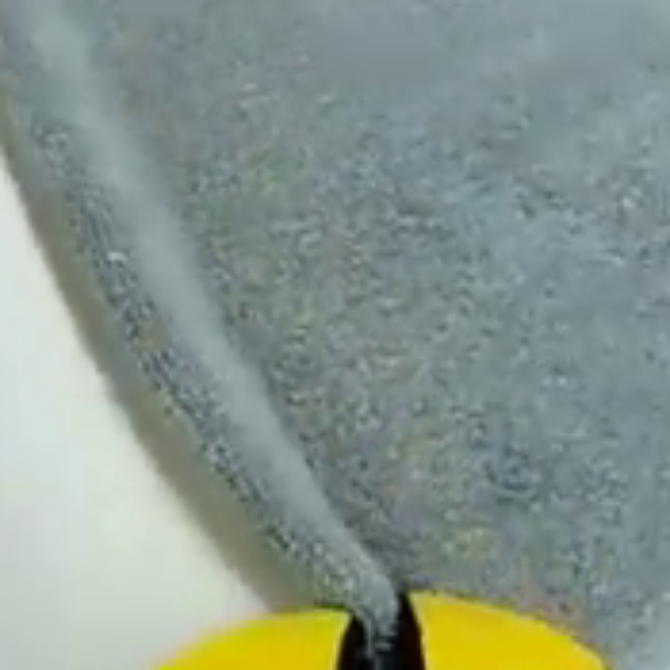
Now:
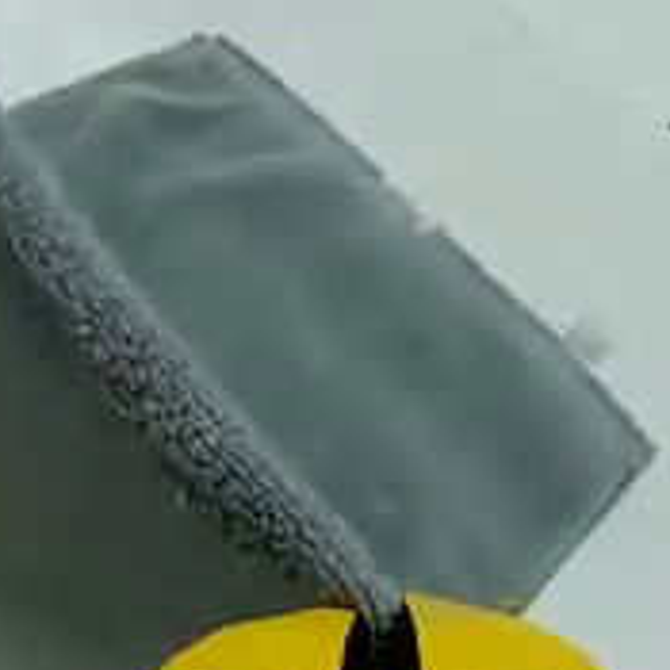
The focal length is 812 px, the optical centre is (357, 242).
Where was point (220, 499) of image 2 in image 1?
moved
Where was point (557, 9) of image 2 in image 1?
out of view
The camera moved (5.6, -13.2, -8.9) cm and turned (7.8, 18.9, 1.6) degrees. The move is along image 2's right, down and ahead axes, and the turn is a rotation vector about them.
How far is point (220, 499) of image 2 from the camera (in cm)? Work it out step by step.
In image 1: it moved, so can't triangulate
Estimated depth ~ 12.9 cm
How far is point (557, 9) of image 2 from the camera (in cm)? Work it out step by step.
In image 1: out of view, so can't triangulate
Estimated depth ~ 59.1 cm
